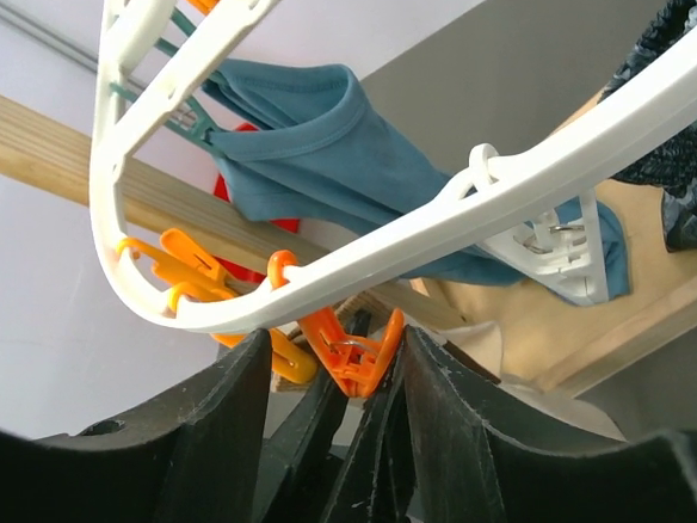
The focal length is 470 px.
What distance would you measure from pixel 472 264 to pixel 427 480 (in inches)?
15.51

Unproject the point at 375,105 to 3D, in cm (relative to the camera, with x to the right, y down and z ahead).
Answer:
(5.2, -30.2, 91.4)

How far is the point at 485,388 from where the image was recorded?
0.095 metres

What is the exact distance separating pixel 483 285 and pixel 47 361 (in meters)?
0.780

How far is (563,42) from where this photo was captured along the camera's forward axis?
633 millimetres

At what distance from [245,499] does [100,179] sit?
0.669ft

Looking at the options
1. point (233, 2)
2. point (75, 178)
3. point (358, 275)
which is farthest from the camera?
point (75, 178)

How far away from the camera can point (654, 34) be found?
195 mm

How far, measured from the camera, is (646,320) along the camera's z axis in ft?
1.282

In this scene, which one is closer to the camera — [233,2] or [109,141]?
[233,2]

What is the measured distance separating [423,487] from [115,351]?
3.119ft

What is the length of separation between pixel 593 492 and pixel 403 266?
0.102 m

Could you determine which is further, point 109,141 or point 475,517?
point 109,141

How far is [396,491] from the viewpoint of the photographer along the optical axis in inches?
7.68

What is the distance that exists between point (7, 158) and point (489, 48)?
698 millimetres

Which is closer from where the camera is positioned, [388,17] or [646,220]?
[646,220]

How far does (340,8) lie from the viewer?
0.840 m

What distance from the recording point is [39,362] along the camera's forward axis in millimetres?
826

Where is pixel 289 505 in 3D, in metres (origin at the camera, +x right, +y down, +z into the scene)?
(-0.023, 0.093, 0.175)

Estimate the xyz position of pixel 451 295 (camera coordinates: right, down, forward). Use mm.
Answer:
(133, 44, 603)

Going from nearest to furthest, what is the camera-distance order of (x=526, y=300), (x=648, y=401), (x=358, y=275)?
(x=358, y=275) < (x=648, y=401) < (x=526, y=300)

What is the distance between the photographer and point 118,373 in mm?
916

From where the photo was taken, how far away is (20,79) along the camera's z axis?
0.906 m
